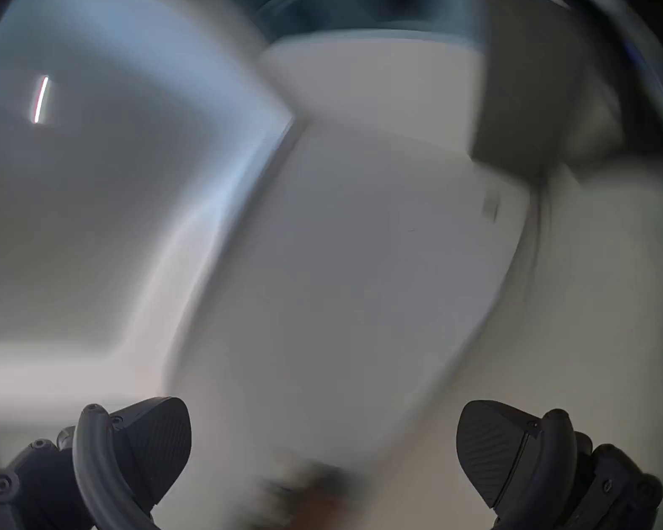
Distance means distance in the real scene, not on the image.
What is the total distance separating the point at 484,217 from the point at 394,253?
2.046 ft

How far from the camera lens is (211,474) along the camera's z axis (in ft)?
4.421

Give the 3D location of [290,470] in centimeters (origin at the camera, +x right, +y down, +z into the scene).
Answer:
(-32.0, 164.1, 142.2)

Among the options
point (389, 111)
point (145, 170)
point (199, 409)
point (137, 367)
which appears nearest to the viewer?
point (145, 170)

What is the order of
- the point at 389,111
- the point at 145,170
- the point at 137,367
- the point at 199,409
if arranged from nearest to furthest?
the point at 145,170 < the point at 389,111 < the point at 137,367 < the point at 199,409

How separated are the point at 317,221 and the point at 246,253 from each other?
2.232 ft

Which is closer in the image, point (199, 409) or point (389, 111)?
point (389, 111)

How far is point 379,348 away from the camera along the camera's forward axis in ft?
4.588

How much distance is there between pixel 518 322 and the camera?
0.770m

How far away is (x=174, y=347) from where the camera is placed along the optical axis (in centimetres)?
200.6

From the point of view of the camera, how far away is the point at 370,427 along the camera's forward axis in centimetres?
130.6

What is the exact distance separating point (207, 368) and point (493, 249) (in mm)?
2474

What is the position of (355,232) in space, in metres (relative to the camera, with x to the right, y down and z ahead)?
(0.157, -0.216, 1.586)

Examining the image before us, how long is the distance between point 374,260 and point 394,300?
280 mm

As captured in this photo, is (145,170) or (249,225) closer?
(145,170)

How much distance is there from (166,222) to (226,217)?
0.523 metres

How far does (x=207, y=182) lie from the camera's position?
164.4 centimetres

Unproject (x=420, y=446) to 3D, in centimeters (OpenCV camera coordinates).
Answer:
(47.7, 93.6, 94.7)

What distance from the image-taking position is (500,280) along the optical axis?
1.183 meters

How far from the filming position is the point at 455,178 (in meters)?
1.364

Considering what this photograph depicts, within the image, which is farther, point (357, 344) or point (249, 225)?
point (249, 225)

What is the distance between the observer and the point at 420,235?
1416mm

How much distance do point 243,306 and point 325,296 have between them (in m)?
0.734
